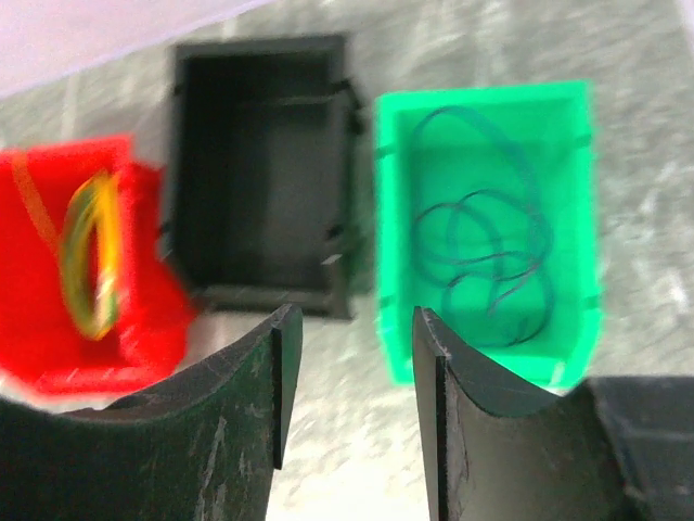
What forward distance along the gripper's pointing direction separates the fingertips from the black bin @ <258, 238> in millimeters? Roughly is fine. Spell it out.
=> one hundred sixty-seven millimetres
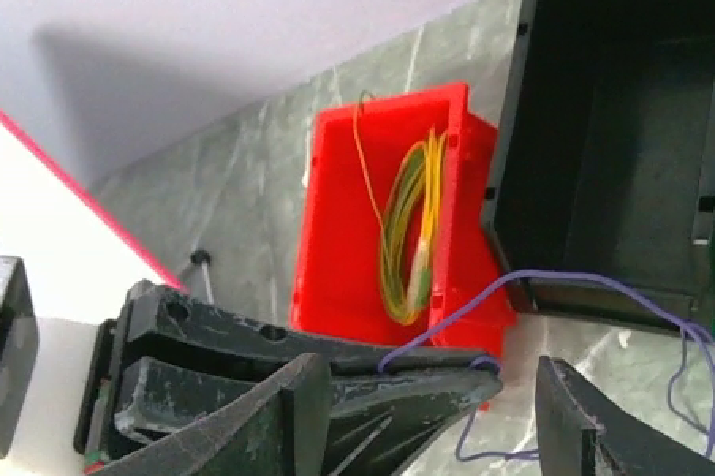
What forward distance along the gripper's pointing direction separates the fingertips from the black bin @ <649, 30> in millimeters? Roughly is fine. Spell it out.
=> two hundred seventy-five millimetres
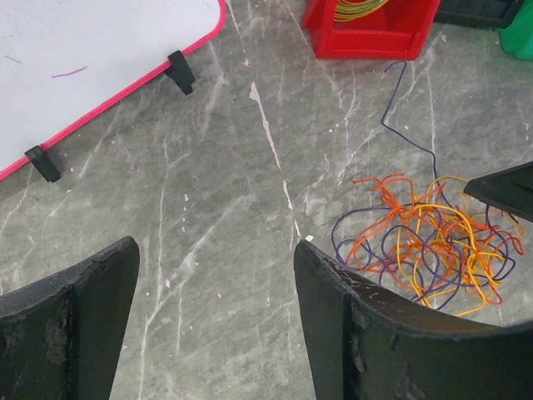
What forward distance along the gripper's pointing direction separates the fingertips from the whiteboard @ <3, 70> in millimeters? Roughly is fine. Spell it out.
=> one hundred seventy-four millimetres
